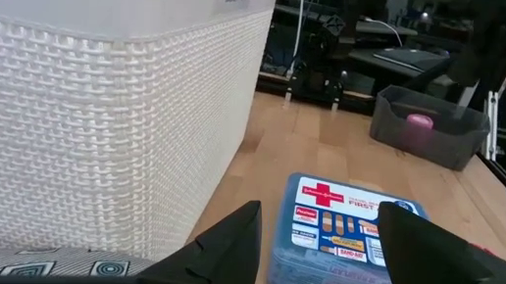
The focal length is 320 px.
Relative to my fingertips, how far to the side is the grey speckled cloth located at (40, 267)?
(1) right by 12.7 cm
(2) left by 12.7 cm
2

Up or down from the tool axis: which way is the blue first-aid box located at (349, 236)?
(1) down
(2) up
1

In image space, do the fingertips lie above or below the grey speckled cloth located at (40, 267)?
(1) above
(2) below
1

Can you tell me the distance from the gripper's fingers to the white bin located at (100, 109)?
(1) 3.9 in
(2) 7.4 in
1

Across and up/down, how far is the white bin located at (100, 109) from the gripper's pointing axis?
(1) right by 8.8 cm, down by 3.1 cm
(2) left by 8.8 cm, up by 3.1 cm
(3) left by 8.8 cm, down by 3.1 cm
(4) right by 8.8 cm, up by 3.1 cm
2

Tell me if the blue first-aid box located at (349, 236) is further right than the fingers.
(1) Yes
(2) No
1

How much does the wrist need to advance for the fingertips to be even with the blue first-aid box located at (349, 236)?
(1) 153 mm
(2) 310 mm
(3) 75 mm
1

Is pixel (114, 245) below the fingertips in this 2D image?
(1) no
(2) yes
2

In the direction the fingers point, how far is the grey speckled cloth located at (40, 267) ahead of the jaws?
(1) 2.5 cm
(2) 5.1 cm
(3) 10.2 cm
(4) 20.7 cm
1

